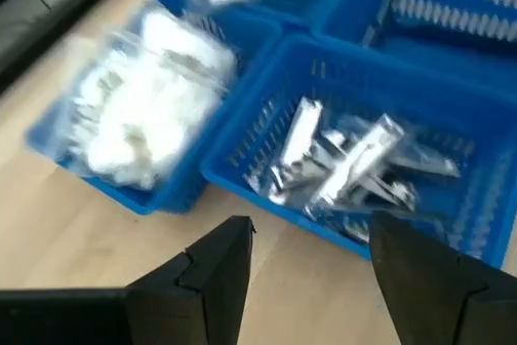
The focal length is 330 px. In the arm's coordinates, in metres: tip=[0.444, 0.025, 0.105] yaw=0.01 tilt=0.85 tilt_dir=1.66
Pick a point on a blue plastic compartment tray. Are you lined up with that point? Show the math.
Blue plastic compartment tray: pixel (482, 129)
Going straight down, the gripper lands at: (311, 277)
Offset right in the picture: about 0.105 m
Offset up in the picture: about 0.076 m
Picture right, in the arm's axes = (cos(yaw), sin(yaw)) = (cos(0.01), sin(0.01)) = (1.000, 0.010)
Picture up, in the arm's axes = (-sin(yaw), cos(yaw)) = (-0.010, 1.000)
Move = offset right * picture right + offset up * picture up = 0.105 * (1.000, 0.010) + 0.076 * (-0.010, 1.000) = (0.104, 0.077) m
Goal = tip + move = (0.444, 0.025) + (0.104, 0.077) = (0.548, 0.102) m
Length of the move = sqrt(0.104^2 + 0.077^2) = 0.129 m
Lined up (within 0.02 m)? 0.129 >= 0.02, so no
